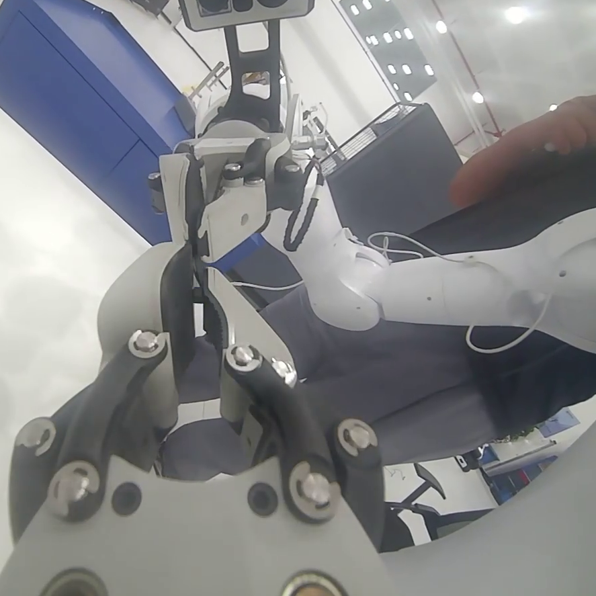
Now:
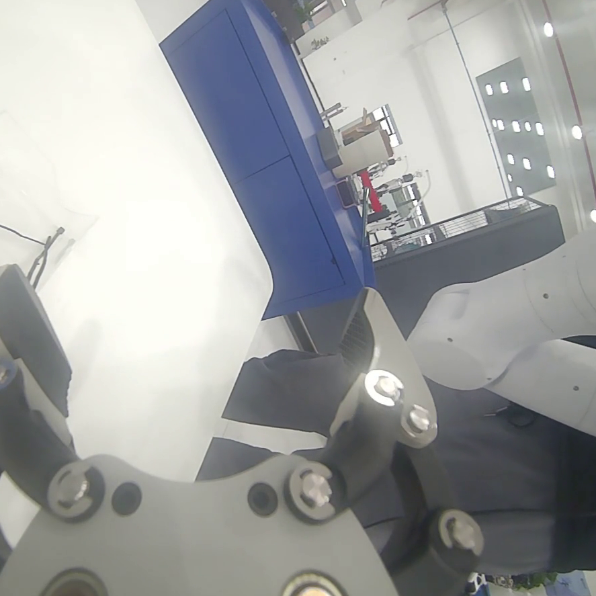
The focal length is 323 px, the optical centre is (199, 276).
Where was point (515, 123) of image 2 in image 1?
[385, 34]
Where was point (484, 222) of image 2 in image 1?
[372, 137]
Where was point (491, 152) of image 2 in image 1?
[372, 68]
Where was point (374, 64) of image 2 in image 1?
hidden
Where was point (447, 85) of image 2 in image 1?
[316, 16]
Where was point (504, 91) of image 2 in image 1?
[368, 7]
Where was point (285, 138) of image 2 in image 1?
[128, 123]
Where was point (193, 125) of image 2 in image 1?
[25, 141]
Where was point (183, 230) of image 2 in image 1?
[30, 257]
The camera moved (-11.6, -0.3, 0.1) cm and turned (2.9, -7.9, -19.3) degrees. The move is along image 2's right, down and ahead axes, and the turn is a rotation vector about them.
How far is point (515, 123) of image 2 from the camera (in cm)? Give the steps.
Same point in image 1: (385, 34)
Lens distortion: too large to triangulate
Estimated depth ≈ 477.9 cm
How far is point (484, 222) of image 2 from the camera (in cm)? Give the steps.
Same point in image 1: (372, 137)
Lens distortion: too large to triangulate
Estimated depth ≈ 181.2 cm
